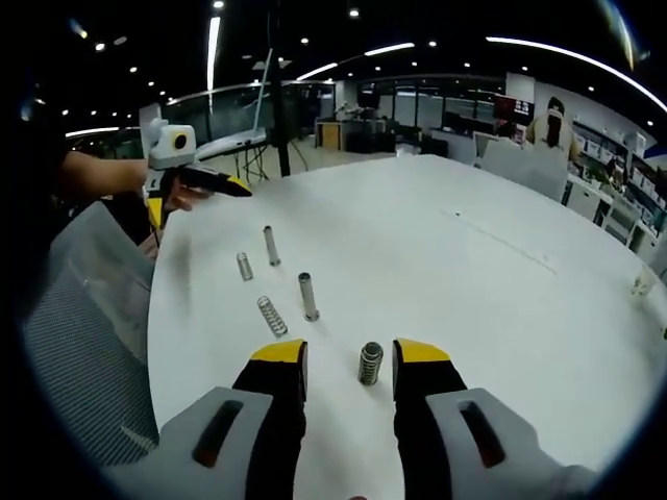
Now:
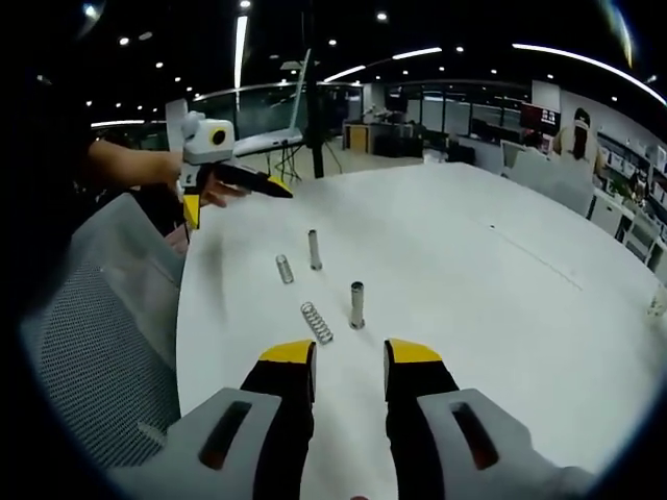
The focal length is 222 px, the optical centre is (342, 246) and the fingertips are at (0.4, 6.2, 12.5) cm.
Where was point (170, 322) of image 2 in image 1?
[143, 325]
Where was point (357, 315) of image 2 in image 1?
[310, 306]
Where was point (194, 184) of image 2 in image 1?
[158, 188]
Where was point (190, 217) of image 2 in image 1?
[153, 219]
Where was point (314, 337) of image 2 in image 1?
[271, 331]
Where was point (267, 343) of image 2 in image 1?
[242, 343]
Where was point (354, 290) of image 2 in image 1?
[302, 280]
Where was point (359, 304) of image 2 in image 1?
[308, 295]
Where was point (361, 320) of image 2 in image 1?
[315, 311]
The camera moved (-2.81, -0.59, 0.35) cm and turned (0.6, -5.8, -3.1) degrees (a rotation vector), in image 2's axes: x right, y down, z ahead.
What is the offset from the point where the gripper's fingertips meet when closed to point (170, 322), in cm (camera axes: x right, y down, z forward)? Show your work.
Match in image 1: (143, 325)
Lens distortion: too large to triangulate
Estimated depth ~ 22.7 cm
Right of the camera ~ -24.0 cm
Down from the camera ~ 10.6 cm
Offset = (right, down, depth) - fingertips = (-24.0, 10.6, 22.7) - (0.4, 6.2, 12.5) = (-24.4, 4.4, 10.2) cm
Between the fingers? no
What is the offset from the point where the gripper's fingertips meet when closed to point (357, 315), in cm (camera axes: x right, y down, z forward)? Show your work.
Match in image 1: (310, 306)
Lens distortion: too large to triangulate
Estimated depth ~ 21.2 cm
Right of the camera ~ 1.6 cm
Down from the camera ~ 6.8 cm
Offset = (right, down, depth) - fingertips = (1.6, 6.8, 21.2) - (0.4, 6.2, 12.5) = (1.2, 0.6, 8.7) cm
Between the fingers? no
